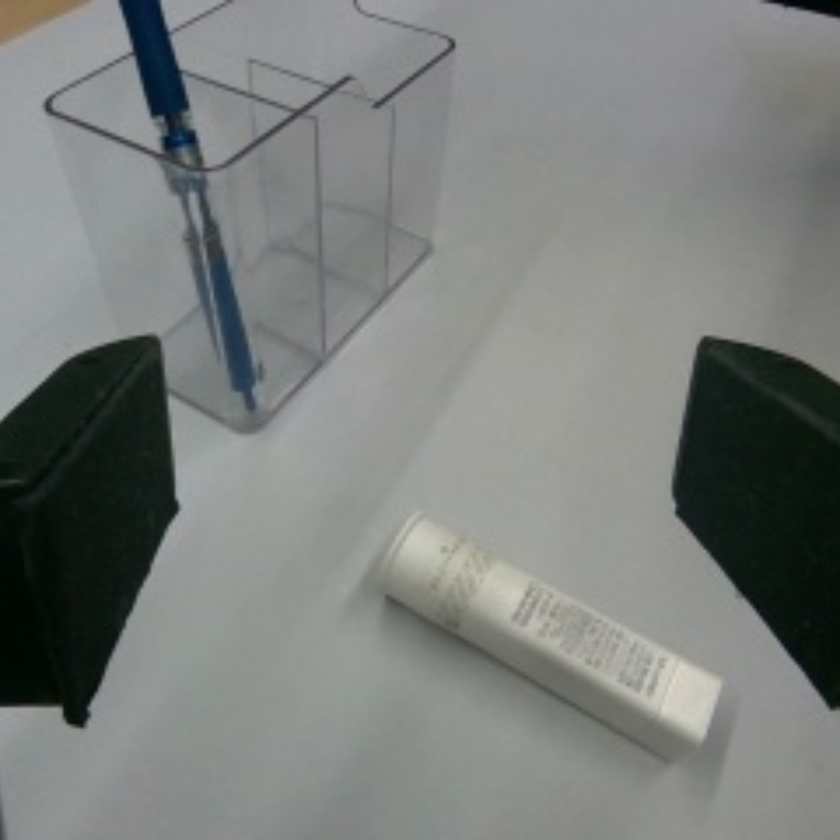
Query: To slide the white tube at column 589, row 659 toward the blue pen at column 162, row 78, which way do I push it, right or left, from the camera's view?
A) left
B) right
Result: A
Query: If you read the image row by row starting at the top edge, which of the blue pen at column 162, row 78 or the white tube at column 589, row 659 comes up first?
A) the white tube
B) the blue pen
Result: B
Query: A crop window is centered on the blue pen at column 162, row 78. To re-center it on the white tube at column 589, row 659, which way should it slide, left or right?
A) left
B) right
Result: B
